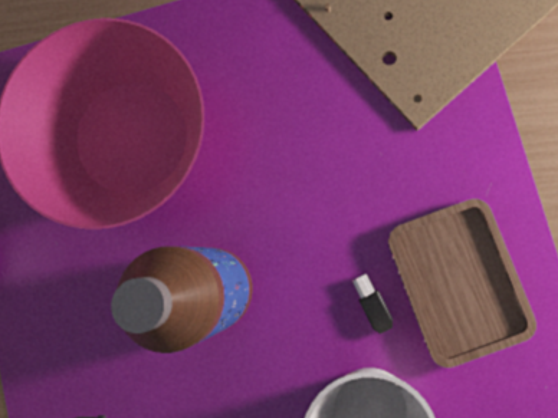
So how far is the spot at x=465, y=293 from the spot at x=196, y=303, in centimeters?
21.4 cm
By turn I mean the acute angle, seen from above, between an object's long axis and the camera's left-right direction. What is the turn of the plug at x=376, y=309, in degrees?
64 degrees
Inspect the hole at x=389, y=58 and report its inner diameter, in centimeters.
1.2 cm
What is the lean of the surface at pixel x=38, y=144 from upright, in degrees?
27 degrees
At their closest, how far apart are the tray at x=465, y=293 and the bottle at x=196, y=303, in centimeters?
11.4 cm
